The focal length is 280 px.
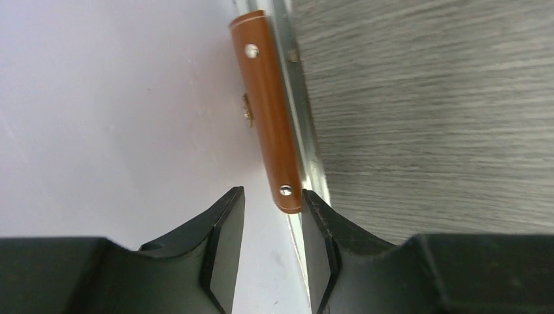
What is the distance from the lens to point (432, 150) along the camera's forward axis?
4.55 inches

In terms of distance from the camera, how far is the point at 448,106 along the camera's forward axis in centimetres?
10.6

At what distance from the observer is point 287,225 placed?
0.25 m

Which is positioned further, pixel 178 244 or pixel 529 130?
pixel 529 130

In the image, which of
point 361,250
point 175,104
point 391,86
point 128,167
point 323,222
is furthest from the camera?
point 175,104

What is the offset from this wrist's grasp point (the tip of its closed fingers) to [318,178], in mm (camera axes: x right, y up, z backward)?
(26, 7, -7)

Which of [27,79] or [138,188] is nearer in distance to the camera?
[27,79]

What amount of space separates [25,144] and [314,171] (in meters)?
0.13

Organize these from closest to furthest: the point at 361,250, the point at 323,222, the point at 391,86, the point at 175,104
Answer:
the point at 361,250 → the point at 323,222 → the point at 391,86 → the point at 175,104

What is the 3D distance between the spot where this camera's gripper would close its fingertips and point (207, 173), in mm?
54

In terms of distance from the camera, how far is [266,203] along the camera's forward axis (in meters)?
0.23

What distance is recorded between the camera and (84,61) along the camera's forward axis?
12.5 centimetres

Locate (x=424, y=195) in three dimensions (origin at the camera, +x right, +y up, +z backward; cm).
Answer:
(6.6, -1.7, -12.5)

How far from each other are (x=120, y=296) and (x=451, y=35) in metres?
0.12

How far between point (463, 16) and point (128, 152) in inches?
5.97

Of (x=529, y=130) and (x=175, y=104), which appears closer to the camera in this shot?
(x=529, y=130)

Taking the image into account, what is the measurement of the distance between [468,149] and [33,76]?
172 mm

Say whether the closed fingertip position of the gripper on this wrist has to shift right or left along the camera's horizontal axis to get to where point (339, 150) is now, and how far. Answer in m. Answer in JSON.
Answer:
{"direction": "right", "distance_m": 0.034}

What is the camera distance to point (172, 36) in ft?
0.52

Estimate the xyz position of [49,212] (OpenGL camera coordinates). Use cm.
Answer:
(-9.4, -2.3, -11.5)

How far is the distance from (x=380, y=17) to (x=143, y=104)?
119 millimetres

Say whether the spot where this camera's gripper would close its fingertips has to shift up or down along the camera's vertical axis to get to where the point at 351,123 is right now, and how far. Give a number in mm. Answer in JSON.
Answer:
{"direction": "up", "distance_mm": 34}

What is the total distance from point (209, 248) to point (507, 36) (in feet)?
0.36

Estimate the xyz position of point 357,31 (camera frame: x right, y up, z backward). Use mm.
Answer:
(32, 51, -113)

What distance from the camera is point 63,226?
119mm

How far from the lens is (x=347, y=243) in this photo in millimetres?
73

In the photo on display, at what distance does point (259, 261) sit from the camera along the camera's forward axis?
225 millimetres
